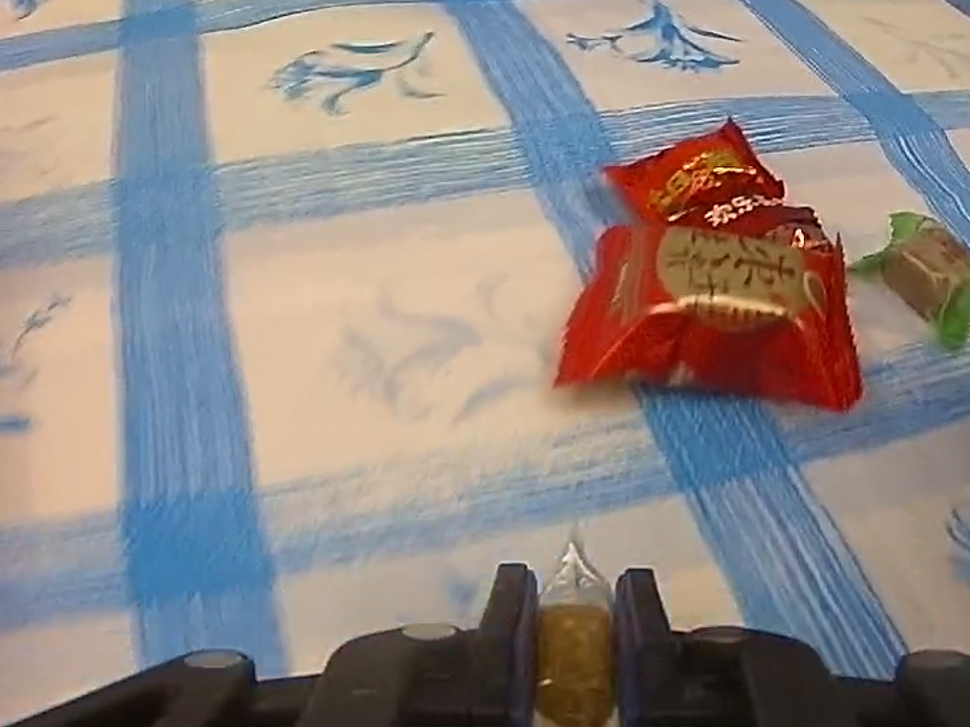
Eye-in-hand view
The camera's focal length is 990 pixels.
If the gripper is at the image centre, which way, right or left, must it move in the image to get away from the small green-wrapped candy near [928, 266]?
Left.
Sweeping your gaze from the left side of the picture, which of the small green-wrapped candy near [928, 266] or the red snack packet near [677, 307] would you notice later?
The small green-wrapped candy.
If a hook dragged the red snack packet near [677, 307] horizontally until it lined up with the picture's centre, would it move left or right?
Left.
